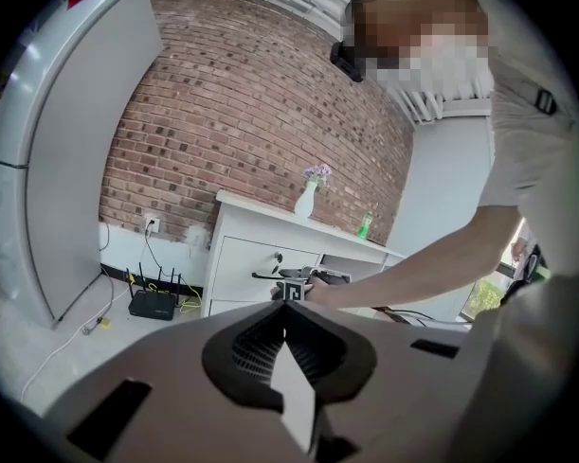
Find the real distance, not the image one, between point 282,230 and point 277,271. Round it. 12 cm
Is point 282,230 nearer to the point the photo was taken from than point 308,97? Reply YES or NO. YES
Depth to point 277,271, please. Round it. 40 cm
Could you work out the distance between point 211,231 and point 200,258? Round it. 18 cm
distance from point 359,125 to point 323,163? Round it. 57 cm
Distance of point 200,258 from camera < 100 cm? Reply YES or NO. YES
